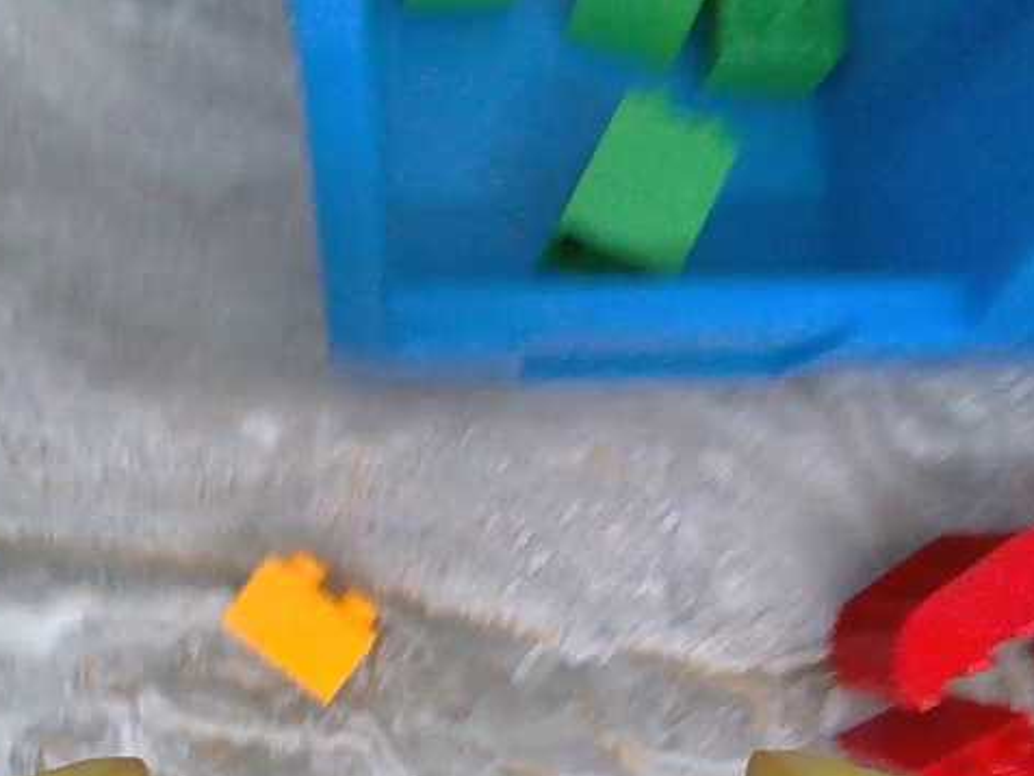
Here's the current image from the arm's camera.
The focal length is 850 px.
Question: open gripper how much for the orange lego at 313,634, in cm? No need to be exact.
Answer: About 2 cm

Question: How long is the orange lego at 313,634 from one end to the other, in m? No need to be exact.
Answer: About 0.03 m

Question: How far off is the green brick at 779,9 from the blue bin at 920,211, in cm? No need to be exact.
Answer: About 7 cm

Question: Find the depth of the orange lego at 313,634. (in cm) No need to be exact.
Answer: About 20 cm

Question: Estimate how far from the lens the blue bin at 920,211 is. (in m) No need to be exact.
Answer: About 0.20 m

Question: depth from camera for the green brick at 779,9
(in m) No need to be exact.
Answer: About 0.22 m

